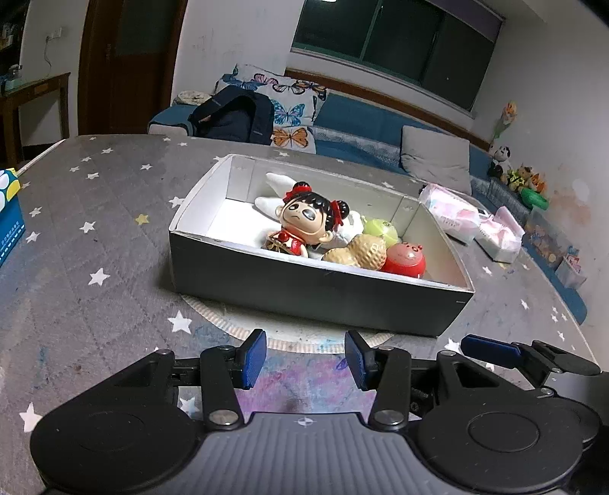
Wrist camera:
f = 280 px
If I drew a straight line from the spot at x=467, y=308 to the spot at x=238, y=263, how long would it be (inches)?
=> 11.7
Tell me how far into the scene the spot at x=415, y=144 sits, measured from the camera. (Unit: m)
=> 1.779
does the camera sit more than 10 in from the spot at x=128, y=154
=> yes
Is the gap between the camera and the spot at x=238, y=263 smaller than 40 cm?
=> yes
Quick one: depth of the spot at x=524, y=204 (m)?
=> 1.670
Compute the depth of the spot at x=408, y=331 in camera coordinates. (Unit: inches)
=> 10.6
